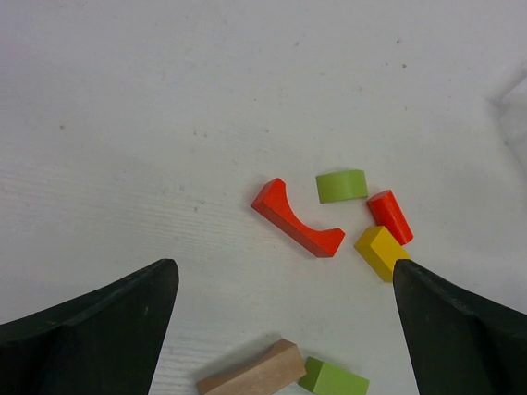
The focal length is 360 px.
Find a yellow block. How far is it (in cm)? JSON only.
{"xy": [376, 245], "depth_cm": 31.5}
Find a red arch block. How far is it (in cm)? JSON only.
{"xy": [272, 203], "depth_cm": 27.4}
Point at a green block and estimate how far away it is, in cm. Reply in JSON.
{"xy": [325, 379], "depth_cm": 28.3}
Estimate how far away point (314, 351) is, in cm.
30.4
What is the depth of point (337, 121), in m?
0.34
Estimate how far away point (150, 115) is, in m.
0.26
